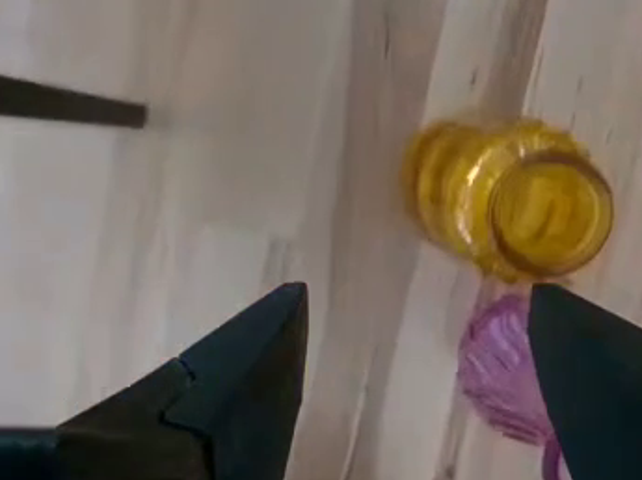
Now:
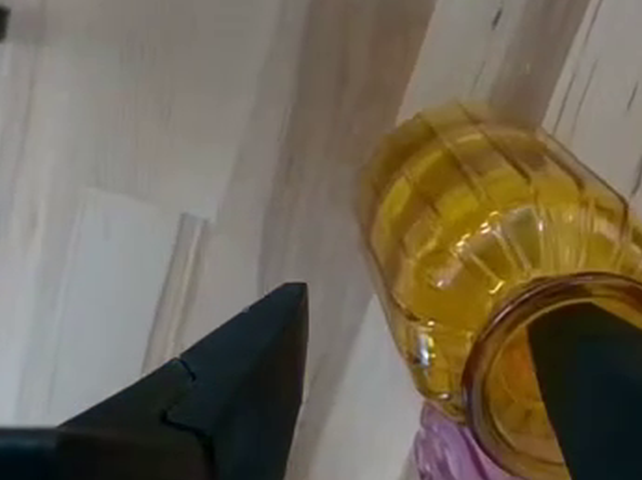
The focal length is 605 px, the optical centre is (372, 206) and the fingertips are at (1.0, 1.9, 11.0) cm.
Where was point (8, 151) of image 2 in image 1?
[147, 206]
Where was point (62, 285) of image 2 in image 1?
[187, 299]
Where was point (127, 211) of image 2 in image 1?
[231, 241]
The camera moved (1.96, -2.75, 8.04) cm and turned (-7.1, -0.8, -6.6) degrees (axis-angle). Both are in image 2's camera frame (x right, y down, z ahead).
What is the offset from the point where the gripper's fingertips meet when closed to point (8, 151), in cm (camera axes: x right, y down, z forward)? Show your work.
In image 1: (147, 206)
Lens distortion: small
Corrected for the turn = (147, 206) rotated by (7.1, 0.8, 6.6) degrees = (160, 105)
Disparity in x = 160 - 8 = 152 px
Pixels from centre = 160 - 372 = -212 px
Depth = (focal length * move right - pixels from centre * move ahead) / disparity = (605 * 1.96 - (-212) * 8.04) / 152 = (1185.8 - (-1704.48)) / 152 = 2890.28 / 152 = 19.0 cm
Right of the camera ~ -11.6 cm
Down from the camera ~ -1.7 cm
Offset = (right, down, depth) - fingertips = (-11.6, -1.7, 19.0) - (1.0, 1.9, 11.0) = (-12.6, -3.6, 8.0) cm
If I closed now, would that point be between the fingertips? no
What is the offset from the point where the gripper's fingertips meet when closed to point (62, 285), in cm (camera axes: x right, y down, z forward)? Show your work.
In image 1: (187, 299)
Lens distortion: small
Corrected for the turn = (187, 299) rotated by (7.1, 0.8, 6.6) degrees = (193, 202)
Disparity in x = 193 - 62 = 131 px
Pixels from centre = 193 - 372 = -179 px
Depth = (focal length * move right - pixels from centre * move ahead) / disparity = (605 * 1.96 - (-179) * 8.04) / 131 = (1185.8 - (-1439.16)) / 131 = 2624.96 / 131 = 20.0 cm
Right of the camera = (x - centre x) * depth / focal length = (62 - 372) * 20.0 / 605 = -10.2 cm
Down from the camera = (y - centre y) * depth / focal length = (285 - 206) * 20.0 / 605 = 2.6 cm
Offset = (right, down, depth) - fingertips = (-10.2, 2.6, 20.0) - (1.0, 1.9, 11.0) = (-11.2, 0.7, 9.0) cm
If I closed now, would that point be between the fingertips? no
